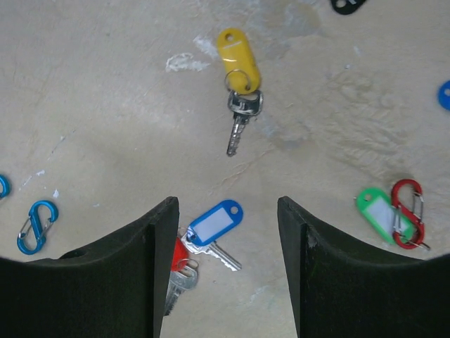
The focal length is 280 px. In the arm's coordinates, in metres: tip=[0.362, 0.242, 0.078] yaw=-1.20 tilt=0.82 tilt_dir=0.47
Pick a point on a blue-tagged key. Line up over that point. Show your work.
Blue-tagged key: at (216, 222)
Where the gripper would land: (237, 186)
Error right in the picture: about -0.016 m
Error up in the picture: about -0.028 m
Picture right, in the arm's axes = (cos(yaw), sin(yaw)) = (cos(-1.20), sin(-1.20)) = (0.362, -0.932)
Picture up, in the arm's axes = (-sin(yaw), cos(yaw)) = (0.932, 0.362)
Move = error right * picture right + error up * picture up = -0.016 * (0.362, -0.932) + (-0.028) * (0.932, 0.362) = (-0.032, 0.005) m
New position = tip + move = (0.362, 0.242) + (-0.032, 0.005) = (0.330, 0.247) m
Distance to move = sqrt((-0.032)^2 + 0.005^2) = 0.032 m
Already lined up (within 0.02 m)? 0.032 >= 0.02, so no
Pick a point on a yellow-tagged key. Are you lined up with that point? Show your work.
Yellow-tagged key: at (242, 80)
Where the gripper would land: (237, 186)
Error right in the picture: about 0.005 m
Error up in the picture: about 0.079 m
Picture right, in the arm's axes = (cos(yaw), sin(yaw)) = (cos(-1.20), sin(-1.20)) = (0.362, -0.932)
Picture up, in the arm's axes = (-sin(yaw), cos(yaw)) = (0.932, 0.362)
Move = error right * picture right + error up * picture up = 0.005 * (0.362, -0.932) + 0.079 * (0.932, 0.362) = (0.075, 0.024) m
New position = tip + move = (0.362, 0.242) + (0.075, 0.024) = (0.437, 0.266) m
Distance to move = sqrt(0.075^2 + 0.024^2) = 0.079 m
Lined up (within 0.02 m)? 0.079 >= 0.02, so no
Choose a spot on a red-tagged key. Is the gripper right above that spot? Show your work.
Red-tagged key: at (180, 258)
Where the gripper would land: (237, 186)
Error right in the picture: about -0.045 m
Error up in the picture: about -0.059 m
Picture right, in the arm's axes = (cos(yaw), sin(yaw)) = (cos(-1.20), sin(-1.20)) = (0.362, -0.932)
Picture up, in the arm's axes = (-sin(yaw), cos(yaw)) = (0.932, 0.362)
Move = error right * picture right + error up * picture up = -0.045 * (0.362, -0.932) + (-0.059) * (0.932, 0.362) = (-0.071, 0.021) m
New position = tip + move = (0.362, 0.242) + (-0.071, 0.021) = (0.291, 0.263) m
Distance to move = sqrt((-0.071)^2 + 0.021^2) = 0.074 m
Lined up (within 0.02 m)? 0.074 >= 0.02, so no
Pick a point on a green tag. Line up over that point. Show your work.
Green tag: at (374, 204)
Where the gripper would land: (237, 186)
Error right in the picture: about 0.102 m
Error up in the picture: about -0.012 m
Picture right, in the arm's axes = (cos(yaw), sin(yaw)) = (cos(-1.20), sin(-1.20)) = (0.362, -0.932)
Picture up, in the arm's axes = (-sin(yaw), cos(yaw)) = (0.932, 0.362)
Move = error right * picture right + error up * picture up = 0.102 * (0.362, -0.932) + (-0.012) * (0.932, 0.362) = (0.026, -0.099) m
New position = tip + move = (0.362, 0.242) + (0.026, -0.099) = (0.388, 0.143) m
Distance to move = sqrt(0.026^2 + (-0.099)^2) = 0.102 m
Already lined up (within 0.02 m)? 0.102 >= 0.02, so no
